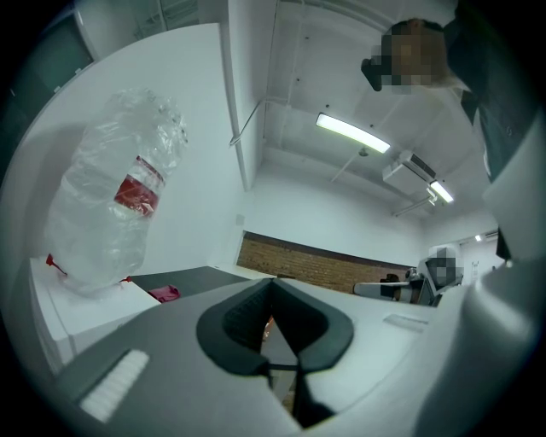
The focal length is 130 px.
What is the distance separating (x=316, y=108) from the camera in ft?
5.026

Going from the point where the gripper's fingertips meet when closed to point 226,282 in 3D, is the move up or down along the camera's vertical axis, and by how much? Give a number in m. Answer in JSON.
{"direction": "down", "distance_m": 0.453}

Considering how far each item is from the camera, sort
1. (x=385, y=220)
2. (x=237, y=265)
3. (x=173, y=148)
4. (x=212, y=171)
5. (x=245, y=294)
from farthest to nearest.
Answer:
(x=385, y=220) > (x=237, y=265) > (x=212, y=171) > (x=173, y=148) > (x=245, y=294)

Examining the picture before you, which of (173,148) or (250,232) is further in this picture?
(250,232)

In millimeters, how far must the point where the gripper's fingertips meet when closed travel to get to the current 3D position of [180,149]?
345

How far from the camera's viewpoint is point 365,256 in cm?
215.7

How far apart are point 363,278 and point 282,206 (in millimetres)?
2227

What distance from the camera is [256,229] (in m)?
2.187

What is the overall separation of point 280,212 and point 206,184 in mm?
1529

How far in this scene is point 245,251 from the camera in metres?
2.191

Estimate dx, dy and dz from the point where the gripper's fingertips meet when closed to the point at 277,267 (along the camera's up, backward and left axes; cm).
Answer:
(-81.2, -203.7, -13.7)

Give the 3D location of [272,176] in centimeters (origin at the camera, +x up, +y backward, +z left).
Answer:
(82.7, -250.6, -6.5)

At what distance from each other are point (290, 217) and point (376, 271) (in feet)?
7.403

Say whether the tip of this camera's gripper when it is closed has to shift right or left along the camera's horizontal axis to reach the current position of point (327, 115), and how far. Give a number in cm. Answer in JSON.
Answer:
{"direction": "right", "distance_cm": 67.9}

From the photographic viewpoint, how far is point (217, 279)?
3.052ft

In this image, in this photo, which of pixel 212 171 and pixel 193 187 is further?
pixel 212 171

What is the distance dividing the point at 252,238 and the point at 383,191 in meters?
3.053

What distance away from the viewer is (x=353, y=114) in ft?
4.655

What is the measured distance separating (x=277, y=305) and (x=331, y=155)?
103.55 inches

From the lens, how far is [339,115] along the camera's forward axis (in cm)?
151.9

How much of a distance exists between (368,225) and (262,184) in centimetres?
238.8

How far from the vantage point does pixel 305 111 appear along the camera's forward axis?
1.527 m

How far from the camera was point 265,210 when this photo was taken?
2.290 m

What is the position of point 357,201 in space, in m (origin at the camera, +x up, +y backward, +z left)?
(0.345, -2.489, -1.933)

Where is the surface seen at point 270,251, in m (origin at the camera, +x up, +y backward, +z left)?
(-0.593, -2.220, -0.028)

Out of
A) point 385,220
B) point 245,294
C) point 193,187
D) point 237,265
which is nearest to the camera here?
point 245,294

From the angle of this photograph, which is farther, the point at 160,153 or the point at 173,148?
the point at 173,148
